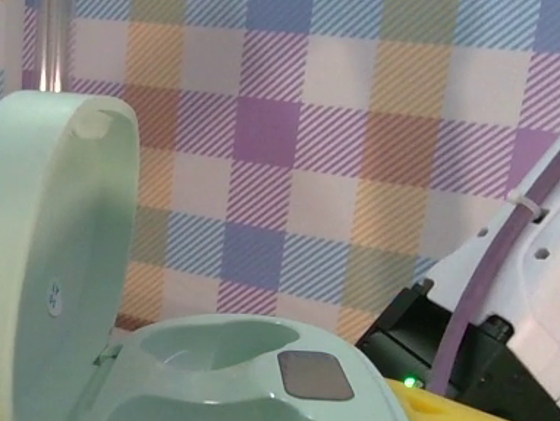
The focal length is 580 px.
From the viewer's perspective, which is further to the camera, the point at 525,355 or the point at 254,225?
the point at 254,225

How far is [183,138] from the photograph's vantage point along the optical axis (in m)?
0.814

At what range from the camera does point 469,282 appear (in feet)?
0.852

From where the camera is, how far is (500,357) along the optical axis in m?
0.235

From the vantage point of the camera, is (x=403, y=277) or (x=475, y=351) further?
(x=403, y=277)

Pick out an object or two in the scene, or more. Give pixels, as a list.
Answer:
- lid (28,285)

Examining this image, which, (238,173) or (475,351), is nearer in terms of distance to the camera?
(475,351)

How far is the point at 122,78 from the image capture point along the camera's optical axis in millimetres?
821

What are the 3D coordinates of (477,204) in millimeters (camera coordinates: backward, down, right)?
(-730, -8, 241)

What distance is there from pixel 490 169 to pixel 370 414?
0.701m

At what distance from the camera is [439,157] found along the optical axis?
2.401 ft

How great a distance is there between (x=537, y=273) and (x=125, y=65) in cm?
69.8

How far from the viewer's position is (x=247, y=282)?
0.826 metres

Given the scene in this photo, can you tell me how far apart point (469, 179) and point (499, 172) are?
0.112ft

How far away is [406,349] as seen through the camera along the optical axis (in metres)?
0.266

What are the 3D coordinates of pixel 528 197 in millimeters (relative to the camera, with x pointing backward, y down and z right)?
(-271, -6, 112)

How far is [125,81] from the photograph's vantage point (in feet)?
2.694

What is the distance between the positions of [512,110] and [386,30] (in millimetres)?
179
